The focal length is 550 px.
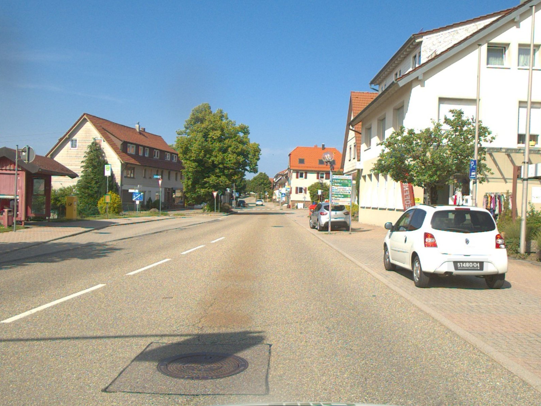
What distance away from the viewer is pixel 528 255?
594 inches

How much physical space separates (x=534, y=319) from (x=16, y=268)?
1104 cm

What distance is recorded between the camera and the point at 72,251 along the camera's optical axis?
56.7ft

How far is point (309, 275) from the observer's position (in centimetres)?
1170

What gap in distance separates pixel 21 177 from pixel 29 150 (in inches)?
112

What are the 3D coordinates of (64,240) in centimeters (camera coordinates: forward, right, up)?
(2090, -782, -136)

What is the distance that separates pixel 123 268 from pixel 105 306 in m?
4.82

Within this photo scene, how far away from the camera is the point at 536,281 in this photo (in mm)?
10962

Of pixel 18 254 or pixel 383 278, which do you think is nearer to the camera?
pixel 383 278

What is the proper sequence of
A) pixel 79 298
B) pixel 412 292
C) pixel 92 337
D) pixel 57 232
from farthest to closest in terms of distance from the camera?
pixel 57 232 > pixel 412 292 > pixel 79 298 > pixel 92 337

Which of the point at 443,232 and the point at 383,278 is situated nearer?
the point at 443,232

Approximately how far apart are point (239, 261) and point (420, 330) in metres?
8.16

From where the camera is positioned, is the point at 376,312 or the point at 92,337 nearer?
the point at 92,337

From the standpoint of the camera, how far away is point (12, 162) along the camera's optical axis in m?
20.8

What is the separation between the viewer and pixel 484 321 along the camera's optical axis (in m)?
7.18

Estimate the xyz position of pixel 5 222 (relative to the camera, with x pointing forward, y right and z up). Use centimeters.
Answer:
(2239, -1075, -74)

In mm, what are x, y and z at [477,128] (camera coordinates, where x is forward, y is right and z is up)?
(20284, 7765, 2653)

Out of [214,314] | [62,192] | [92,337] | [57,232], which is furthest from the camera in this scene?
[62,192]

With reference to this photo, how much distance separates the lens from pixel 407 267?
35.7 feet

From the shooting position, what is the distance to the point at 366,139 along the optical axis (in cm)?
3639

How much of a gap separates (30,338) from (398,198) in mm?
22841

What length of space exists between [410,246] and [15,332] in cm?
692

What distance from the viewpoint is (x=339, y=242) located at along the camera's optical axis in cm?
2124
